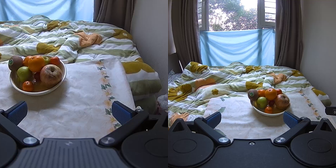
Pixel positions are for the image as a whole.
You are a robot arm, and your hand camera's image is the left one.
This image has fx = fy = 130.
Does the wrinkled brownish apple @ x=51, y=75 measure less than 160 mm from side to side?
yes

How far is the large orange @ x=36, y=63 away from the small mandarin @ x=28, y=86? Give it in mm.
roughly 73 mm

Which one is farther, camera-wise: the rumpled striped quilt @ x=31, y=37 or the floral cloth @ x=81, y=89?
The rumpled striped quilt, by depth.

